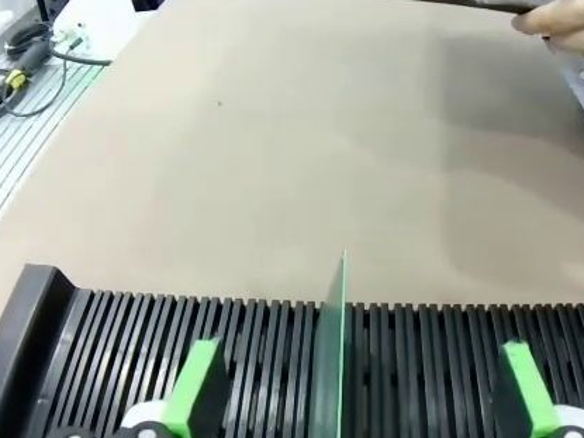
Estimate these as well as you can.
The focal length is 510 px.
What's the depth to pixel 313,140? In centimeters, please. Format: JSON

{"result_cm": 47.8}

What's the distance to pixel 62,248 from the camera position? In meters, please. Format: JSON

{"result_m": 0.402}

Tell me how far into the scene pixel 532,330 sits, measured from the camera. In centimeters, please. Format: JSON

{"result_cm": 28.6}

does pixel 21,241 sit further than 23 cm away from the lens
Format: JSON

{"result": true}

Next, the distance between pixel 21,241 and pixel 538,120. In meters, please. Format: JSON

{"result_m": 0.526}

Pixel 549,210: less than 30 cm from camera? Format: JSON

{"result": false}

